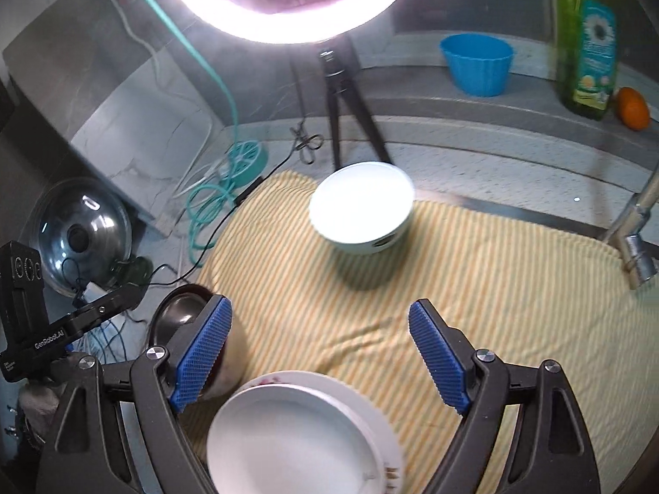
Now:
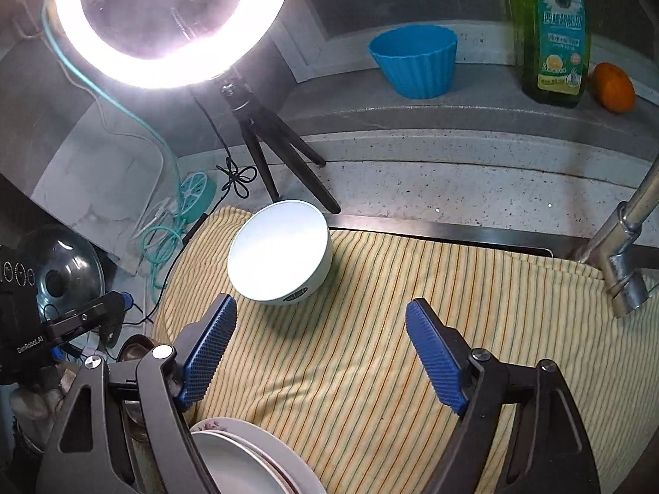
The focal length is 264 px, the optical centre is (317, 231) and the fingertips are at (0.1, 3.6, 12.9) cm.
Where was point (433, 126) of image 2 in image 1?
[487, 121]
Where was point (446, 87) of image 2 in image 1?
[501, 89]
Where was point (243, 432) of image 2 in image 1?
[309, 383]
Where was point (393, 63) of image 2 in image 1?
[463, 62]
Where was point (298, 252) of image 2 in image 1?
[386, 204]
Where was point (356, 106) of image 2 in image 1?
[424, 94]
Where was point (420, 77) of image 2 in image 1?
[483, 78]
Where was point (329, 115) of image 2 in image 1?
[399, 99]
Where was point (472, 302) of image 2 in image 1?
[522, 263]
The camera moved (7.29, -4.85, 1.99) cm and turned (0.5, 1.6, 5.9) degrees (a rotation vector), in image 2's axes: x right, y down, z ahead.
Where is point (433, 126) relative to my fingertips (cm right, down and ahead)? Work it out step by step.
Same point in image 1: (487, 121)
Lens distortion: too large to triangulate
Depth by eye: about 25.6 cm
Right of the camera: about 12.9 cm
Down from the camera: about -11.7 cm
Offset = (right, down, depth) - fingertips = (12.9, -11.7, 25.6) - (0.1, 3.6, 12.9) = (12.8, -15.3, 12.7) cm
Is that point where the fingertips would close? no
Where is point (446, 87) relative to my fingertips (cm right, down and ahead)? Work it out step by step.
Same point in image 1: (501, 89)
Lens distortion: too large to triangulate
Depth by eye: about 23.8 cm
Right of the camera: about 14.5 cm
Down from the camera: about -16.3 cm
Offset = (right, down, depth) - fingertips = (14.5, -16.3, 23.8) - (0.1, 3.6, 12.9) = (14.4, -19.9, 10.9) cm
Is that point where the fingertips would close? no
